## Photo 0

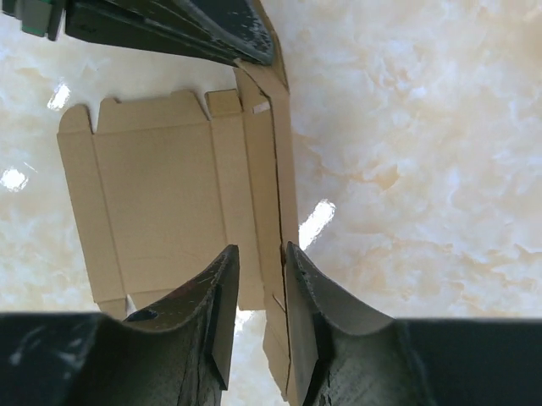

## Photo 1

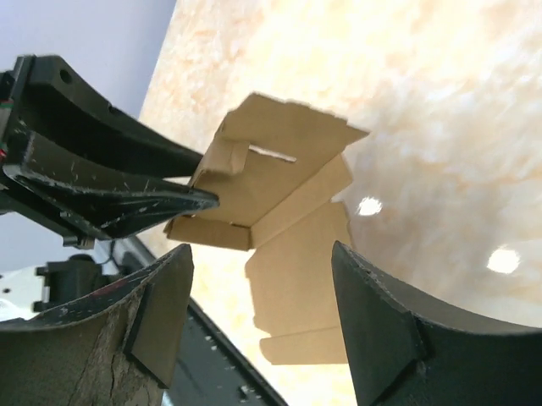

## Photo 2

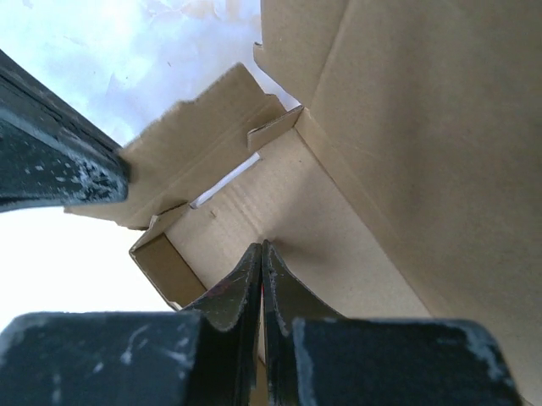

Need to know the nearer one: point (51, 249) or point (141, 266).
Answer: point (141, 266)
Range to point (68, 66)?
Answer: 16.1 cm
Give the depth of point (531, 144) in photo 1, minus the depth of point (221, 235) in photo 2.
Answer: 6.8 cm
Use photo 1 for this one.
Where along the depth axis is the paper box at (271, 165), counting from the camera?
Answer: 23.0 cm
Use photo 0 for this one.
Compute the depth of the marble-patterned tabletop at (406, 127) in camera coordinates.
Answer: 24.6 cm
